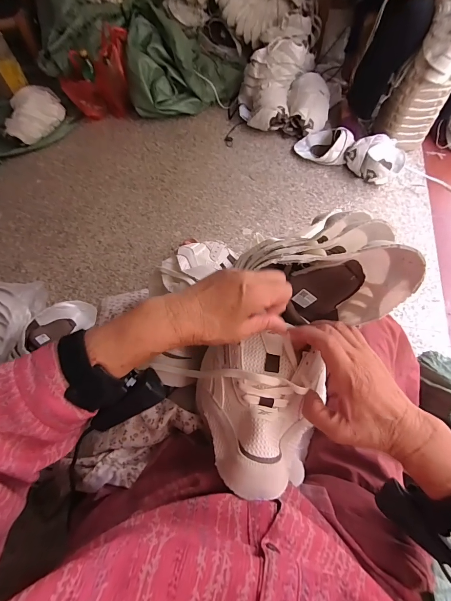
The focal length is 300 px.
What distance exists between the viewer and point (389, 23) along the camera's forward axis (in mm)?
1030

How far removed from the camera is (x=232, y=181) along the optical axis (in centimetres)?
120.4

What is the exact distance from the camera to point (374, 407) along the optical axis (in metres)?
0.274

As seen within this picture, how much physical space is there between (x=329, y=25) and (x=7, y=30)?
164.3 cm

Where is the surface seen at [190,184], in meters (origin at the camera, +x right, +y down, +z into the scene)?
(-0.141, -0.463, 1.206)

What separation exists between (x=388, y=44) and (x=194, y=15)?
94.1 centimetres

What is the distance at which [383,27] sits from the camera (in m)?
1.046

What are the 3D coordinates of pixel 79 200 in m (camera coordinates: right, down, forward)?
(-0.576, -0.395, 1.193)

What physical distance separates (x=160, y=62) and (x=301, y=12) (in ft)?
2.149

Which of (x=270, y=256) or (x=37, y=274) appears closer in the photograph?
(x=270, y=256)

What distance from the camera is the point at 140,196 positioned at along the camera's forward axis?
118.4cm

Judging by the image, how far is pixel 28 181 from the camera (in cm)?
122.8

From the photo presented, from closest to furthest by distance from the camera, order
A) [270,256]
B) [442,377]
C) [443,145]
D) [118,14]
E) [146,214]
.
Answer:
[270,256], [442,377], [146,214], [443,145], [118,14]

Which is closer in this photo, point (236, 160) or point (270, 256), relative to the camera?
point (270, 256)

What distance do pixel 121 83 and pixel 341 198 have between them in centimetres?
111.3

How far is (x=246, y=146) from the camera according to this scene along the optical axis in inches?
51.46

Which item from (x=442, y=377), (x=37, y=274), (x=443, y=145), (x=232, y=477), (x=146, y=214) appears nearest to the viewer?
(x=232, y=477)

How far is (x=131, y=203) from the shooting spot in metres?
1.169

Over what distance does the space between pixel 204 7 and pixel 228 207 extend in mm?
1086

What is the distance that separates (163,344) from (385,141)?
50.98 inches

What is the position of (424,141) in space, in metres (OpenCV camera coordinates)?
(0.808, -0.645, 1.231)

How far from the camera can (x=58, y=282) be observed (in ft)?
3.269

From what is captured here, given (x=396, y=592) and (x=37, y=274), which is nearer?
(x=396, y=592)
